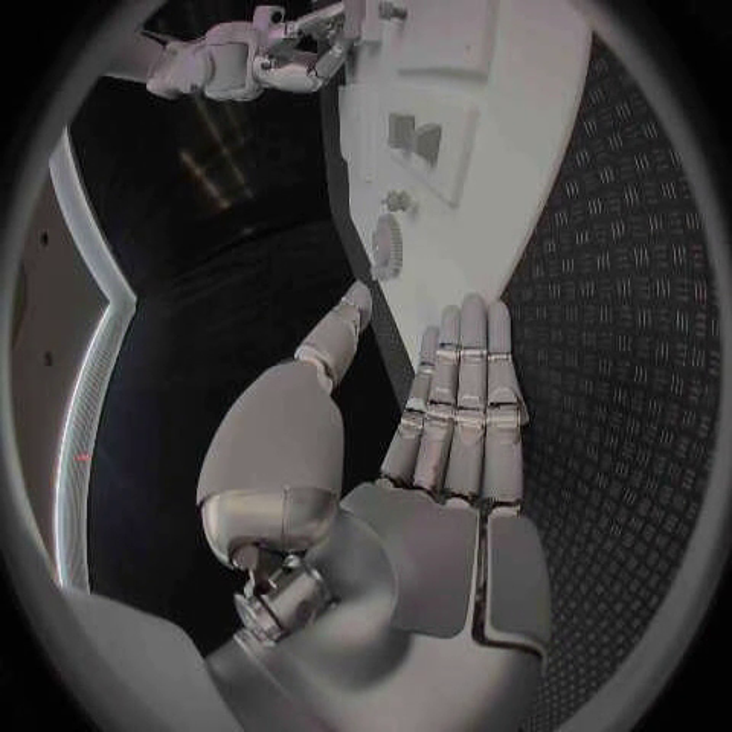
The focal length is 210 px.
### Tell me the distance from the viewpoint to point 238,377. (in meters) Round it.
Close to 0.66 m.

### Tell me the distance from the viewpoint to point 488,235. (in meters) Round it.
Close to 0.10 m.

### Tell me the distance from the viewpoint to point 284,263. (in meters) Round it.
Close to 0.85 m.

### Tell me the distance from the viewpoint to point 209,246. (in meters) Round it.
Close to 0.84 m.

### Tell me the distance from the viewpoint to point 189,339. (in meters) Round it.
Close to 0.72 m.

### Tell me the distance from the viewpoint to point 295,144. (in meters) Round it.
Close to 0.63 m.

